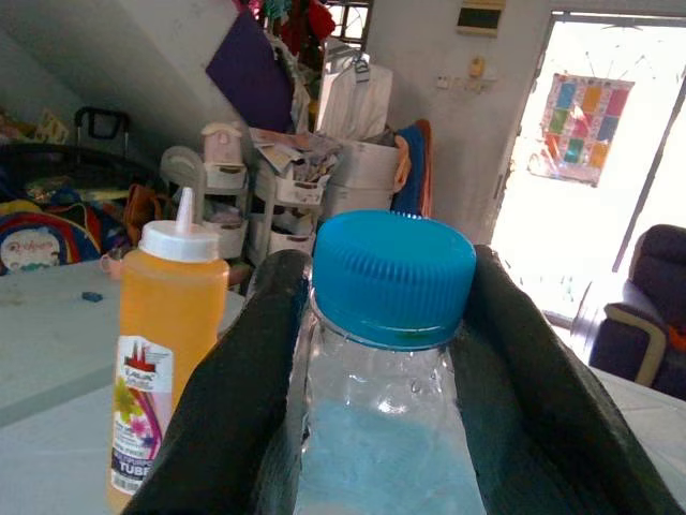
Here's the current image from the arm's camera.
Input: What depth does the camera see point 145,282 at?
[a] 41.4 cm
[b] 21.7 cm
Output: b
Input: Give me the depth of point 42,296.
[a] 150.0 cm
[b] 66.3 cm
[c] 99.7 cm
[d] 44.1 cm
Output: c
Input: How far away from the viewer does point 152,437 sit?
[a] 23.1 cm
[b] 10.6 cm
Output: a
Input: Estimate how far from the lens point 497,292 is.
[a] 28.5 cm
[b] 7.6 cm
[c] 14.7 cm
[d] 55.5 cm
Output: b
